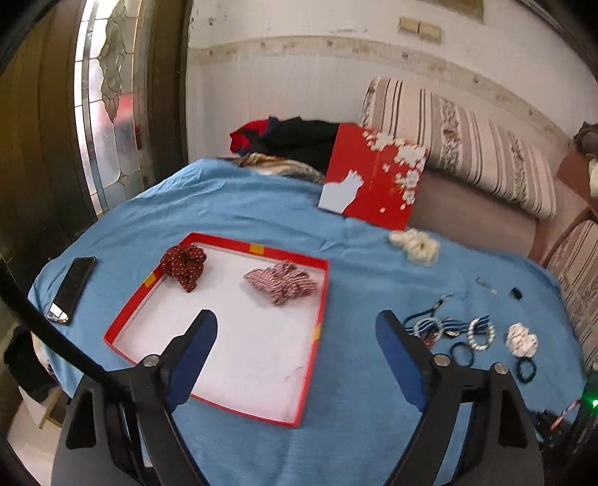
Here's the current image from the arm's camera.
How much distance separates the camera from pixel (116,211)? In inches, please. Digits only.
18.8
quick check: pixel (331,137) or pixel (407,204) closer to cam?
pixel (407,204)
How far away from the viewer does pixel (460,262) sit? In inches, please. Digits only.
19.0
